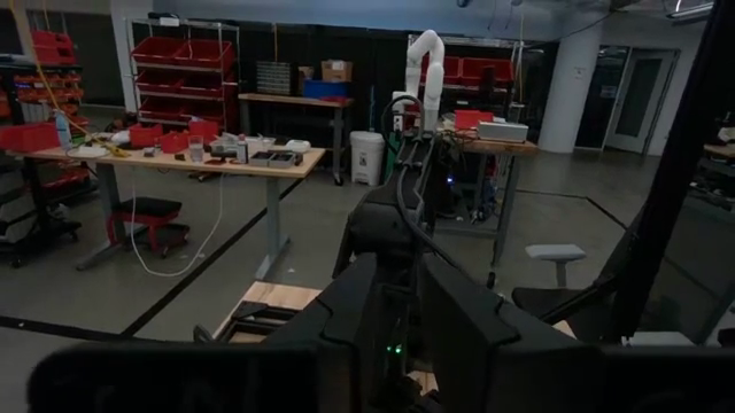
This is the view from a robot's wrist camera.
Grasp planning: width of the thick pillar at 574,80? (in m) 0.54
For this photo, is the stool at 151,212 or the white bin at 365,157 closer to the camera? stool
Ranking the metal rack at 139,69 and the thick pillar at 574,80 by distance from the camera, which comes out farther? thick pillar
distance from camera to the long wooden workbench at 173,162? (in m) 2.25
